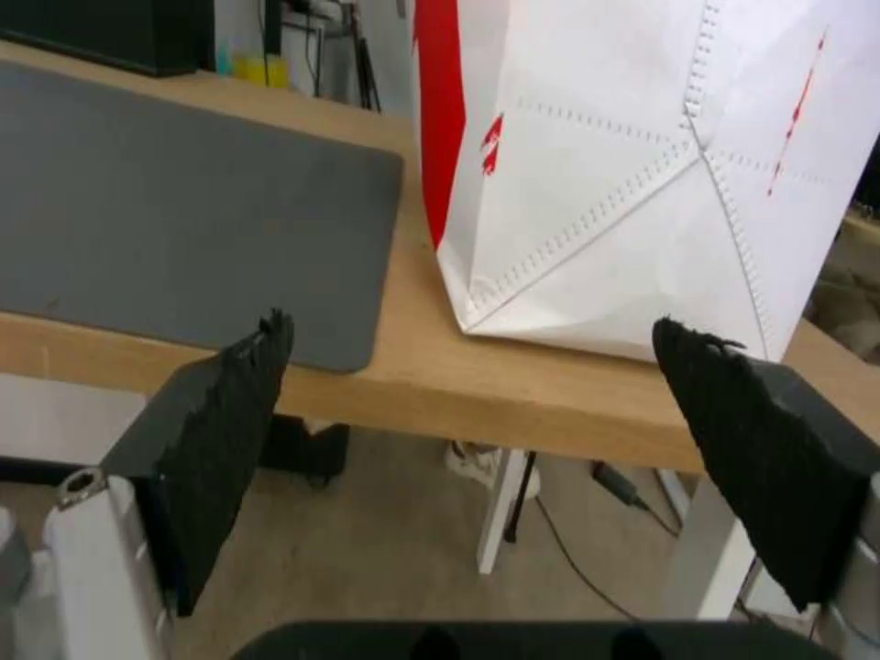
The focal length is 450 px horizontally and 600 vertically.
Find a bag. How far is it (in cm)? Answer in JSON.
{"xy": [632, 174], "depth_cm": 21.4}
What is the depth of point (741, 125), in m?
0.209
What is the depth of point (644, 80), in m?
0.205
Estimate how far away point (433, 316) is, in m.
0.252
